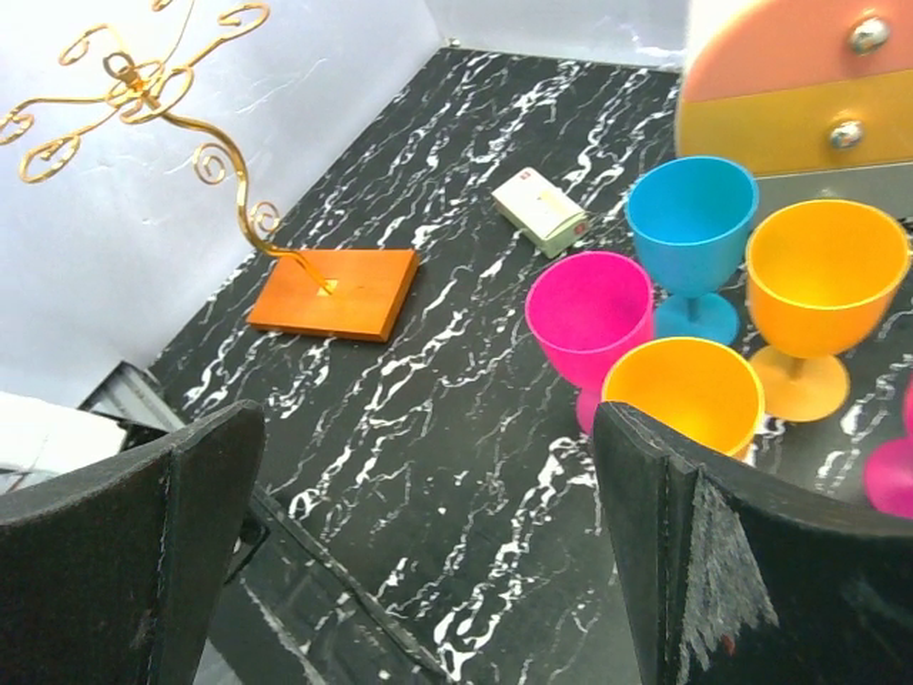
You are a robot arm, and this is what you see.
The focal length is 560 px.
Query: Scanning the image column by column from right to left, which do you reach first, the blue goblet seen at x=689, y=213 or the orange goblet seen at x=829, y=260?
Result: the orange goblet
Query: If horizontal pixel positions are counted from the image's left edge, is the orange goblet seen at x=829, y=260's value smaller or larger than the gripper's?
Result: larger
